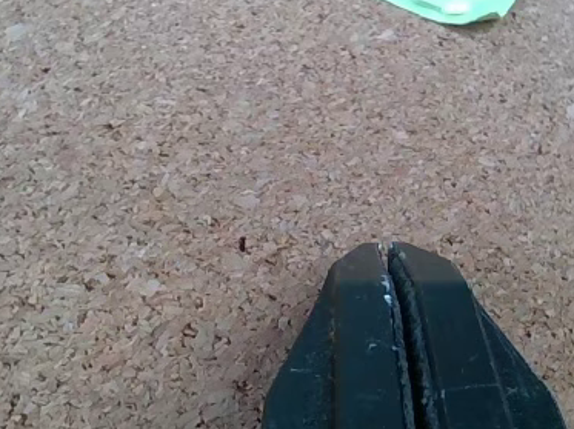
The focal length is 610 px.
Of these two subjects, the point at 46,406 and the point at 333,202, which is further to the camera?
the point at 333,202

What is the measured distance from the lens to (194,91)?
0.133m

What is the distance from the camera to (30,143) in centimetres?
12.0

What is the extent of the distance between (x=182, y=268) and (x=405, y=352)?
0.153 ft

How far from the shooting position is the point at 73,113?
0.126m

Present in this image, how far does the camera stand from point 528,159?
131 millimetres

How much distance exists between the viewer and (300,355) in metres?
0.077

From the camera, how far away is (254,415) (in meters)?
0.091

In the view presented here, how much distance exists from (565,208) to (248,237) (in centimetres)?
6.6

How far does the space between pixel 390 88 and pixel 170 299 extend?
73 mm

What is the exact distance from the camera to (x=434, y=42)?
0.506 ft

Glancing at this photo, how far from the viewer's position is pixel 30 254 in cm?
10.5

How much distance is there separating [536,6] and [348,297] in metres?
0.130

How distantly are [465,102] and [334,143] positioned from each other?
0.036m

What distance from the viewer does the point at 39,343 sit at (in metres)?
0.095

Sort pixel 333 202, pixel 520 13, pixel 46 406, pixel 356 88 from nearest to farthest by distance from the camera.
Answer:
pixel 46 406
pixel 333 202
pixel 356 88
pixel 520 13

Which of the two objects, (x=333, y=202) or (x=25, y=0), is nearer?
(x=333, y=202)

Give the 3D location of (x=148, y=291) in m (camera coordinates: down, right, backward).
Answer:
(0.013, -0.023, -0.102)

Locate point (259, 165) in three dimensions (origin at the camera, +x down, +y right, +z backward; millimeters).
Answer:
(-10, -5, -122)

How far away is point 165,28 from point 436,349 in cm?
10.8

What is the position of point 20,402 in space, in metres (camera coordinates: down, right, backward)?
(0.027, -0.038, -0.089)

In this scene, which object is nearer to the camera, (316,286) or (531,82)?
(316,286)

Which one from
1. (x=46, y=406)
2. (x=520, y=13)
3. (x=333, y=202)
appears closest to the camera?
(x=46, y=406)
